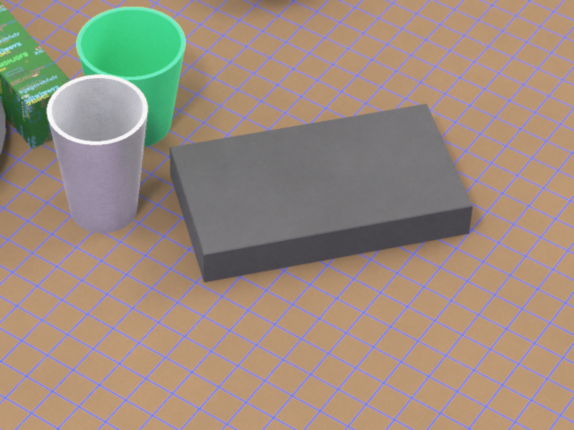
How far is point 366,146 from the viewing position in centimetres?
144.4

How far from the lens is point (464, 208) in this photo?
1406 mm

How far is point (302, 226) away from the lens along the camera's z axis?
1389 mm

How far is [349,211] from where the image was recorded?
1399mm

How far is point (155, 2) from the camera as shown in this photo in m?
1.591

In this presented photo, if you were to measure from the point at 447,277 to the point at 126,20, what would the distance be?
1.002 feet

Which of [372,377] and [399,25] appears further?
[399,25]

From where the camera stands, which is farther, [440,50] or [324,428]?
[440,50]

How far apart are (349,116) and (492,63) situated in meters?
0.129

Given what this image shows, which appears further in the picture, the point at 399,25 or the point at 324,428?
the point at 399,25

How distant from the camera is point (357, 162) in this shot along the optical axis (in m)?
1.432

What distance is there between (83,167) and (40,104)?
0.108 metres

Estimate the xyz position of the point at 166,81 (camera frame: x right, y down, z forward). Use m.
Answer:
(-0.087, -0.096, 1.431)

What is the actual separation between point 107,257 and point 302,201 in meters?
0.143

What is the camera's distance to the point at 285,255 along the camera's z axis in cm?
139.2

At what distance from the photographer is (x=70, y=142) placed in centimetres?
134.6

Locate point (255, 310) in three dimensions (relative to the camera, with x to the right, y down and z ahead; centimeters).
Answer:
(-2.2, 6.6, 137.5)
